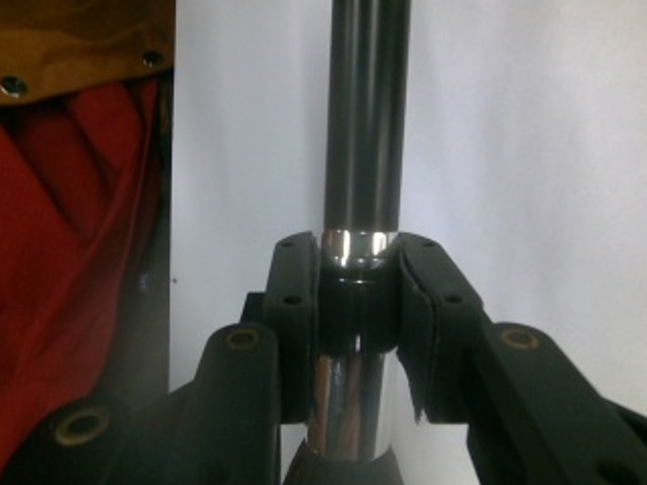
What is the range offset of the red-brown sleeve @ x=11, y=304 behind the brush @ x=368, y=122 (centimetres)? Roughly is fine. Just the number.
15

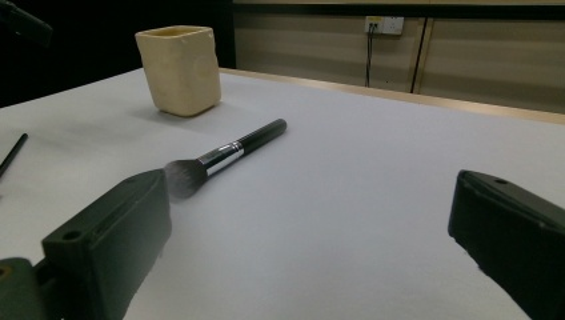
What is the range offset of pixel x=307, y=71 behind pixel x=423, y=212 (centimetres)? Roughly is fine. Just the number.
139

